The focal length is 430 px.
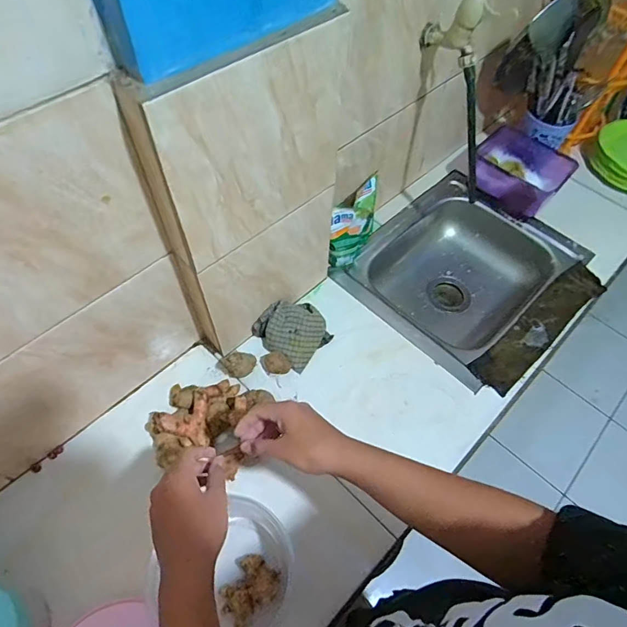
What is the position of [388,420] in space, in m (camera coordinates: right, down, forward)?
(0.138, 0.198, 0.777)

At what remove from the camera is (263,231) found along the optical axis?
0.671 metres

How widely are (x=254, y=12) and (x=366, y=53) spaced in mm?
285

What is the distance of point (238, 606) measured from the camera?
582mm

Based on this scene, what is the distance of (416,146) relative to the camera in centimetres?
100.6

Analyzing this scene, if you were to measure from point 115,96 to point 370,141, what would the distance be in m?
0.519

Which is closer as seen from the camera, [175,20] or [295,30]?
[175,20]

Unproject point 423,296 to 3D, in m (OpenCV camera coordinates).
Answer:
(0.275, -0.039, 1.078)

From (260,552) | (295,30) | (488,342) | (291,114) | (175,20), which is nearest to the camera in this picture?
(175,20)

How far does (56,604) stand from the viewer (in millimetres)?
596

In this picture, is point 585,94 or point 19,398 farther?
point 585,94

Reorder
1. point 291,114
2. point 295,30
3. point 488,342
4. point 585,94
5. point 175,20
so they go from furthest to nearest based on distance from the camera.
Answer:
point 585,94 > point 488,342 > point 291,114 > point 295,30 > point 175,20

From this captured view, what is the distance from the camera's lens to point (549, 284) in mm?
914

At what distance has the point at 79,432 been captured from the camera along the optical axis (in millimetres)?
730

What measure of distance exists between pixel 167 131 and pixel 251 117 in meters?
0.112

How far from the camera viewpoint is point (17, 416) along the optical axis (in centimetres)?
61.0

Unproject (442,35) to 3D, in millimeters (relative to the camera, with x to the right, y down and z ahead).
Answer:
(213, -457, 742)

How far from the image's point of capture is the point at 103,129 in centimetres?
45.3

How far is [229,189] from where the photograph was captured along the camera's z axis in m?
0.559

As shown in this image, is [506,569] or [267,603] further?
[267,603]

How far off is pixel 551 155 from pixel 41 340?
43.93 inches

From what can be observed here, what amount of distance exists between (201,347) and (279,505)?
33.0 centimetres

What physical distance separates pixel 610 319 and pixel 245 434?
6.051 feet
